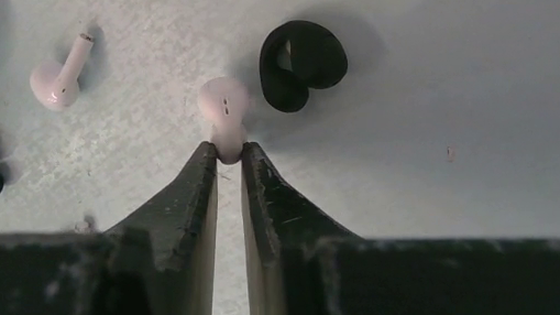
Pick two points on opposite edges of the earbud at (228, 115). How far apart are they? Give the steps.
Actual size: about 2.3 cm
Edge pixels: (216, 78), (241, 152)
Size in pixels = sqrt((241 - 216)^2 + (152 - 78)^2) = 78 px
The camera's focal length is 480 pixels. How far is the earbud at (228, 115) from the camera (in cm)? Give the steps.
Depth = focal length * actual size / size in pixels = 480 * 2.3 / 78 = 14.2 cm
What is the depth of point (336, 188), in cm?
15.0
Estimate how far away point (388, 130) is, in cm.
13.6
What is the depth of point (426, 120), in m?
0.131
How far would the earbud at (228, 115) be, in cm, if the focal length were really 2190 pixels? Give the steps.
Depth = focal length * actual size / size in pixels = 2190 * 2.3 / 78 = 64.6 cm
